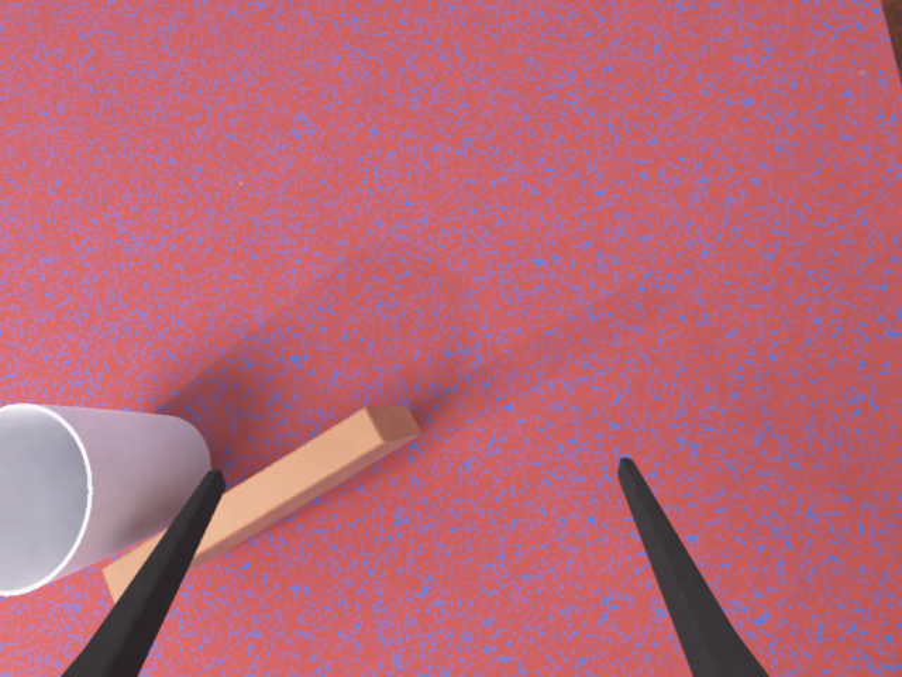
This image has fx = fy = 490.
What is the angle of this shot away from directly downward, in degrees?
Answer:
13°
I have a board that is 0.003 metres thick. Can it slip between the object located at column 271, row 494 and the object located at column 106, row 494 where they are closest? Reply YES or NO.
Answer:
YES
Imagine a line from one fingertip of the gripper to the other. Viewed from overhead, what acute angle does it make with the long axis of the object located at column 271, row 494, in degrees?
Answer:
29°
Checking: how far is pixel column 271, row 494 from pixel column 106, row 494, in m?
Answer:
0.067 metres
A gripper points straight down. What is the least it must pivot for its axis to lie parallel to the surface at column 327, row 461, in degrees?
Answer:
90°
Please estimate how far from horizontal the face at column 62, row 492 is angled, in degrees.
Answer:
85°
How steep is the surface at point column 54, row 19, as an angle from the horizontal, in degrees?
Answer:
0°
